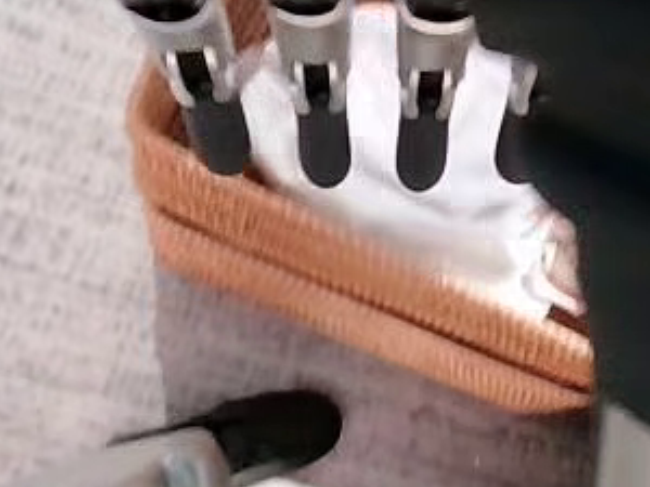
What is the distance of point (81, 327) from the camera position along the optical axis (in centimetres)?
55.2

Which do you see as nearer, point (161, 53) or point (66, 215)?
point (161, 53)

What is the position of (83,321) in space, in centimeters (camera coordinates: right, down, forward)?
(-18.7, 6.4, 55.5)

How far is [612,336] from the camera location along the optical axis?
7.6cm

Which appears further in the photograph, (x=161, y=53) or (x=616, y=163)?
(x=161, y=53)

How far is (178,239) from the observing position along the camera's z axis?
0.52m

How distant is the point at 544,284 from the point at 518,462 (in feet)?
0.67

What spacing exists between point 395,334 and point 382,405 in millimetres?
79

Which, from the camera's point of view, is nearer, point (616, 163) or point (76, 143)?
point (616, 163)

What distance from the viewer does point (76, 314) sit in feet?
1.82

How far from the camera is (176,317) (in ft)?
1.86

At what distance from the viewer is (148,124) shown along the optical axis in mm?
418

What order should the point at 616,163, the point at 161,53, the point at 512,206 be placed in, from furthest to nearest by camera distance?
1. the point at 512,206
2. the point at 161,53
3. the point at 616,163

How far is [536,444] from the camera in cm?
58.3

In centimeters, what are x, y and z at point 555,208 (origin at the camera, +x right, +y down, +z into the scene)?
(2.6, -0.4, 7.6)

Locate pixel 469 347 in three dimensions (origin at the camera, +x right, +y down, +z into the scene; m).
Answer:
(0.110, 0.078, 0.508)

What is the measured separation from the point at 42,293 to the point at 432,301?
307 mm

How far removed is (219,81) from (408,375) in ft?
1.53

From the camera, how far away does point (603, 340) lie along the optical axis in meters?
0.08

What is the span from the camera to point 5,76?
2.040ft

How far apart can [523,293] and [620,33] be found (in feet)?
1.37

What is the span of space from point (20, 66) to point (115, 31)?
8.3cm

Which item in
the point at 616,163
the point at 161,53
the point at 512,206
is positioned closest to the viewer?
the point at 616,163
